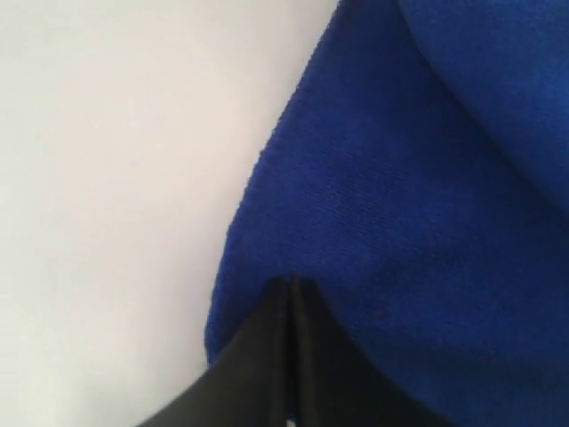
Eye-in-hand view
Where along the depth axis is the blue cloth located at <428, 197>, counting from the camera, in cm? Approximately 12.9 cm
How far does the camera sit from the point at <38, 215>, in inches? Approximately 5.5 in
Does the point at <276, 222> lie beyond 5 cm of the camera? Yes
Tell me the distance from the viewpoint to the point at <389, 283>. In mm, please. Approximately 126 mm
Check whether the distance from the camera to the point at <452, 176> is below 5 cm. No
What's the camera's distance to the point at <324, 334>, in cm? Approximately 8.7 cm
